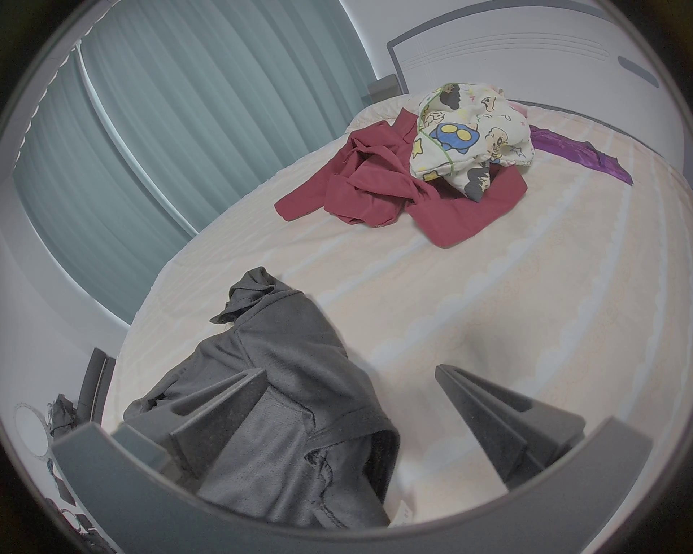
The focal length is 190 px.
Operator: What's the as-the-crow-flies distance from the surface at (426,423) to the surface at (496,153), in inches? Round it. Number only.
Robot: 10
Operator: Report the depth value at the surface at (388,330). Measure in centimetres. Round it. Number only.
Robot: 14
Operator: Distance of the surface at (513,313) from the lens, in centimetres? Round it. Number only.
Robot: 10
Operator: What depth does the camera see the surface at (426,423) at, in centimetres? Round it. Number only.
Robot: 9
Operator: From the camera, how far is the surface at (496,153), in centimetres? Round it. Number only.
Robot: 14
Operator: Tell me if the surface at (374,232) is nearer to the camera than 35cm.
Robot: yes
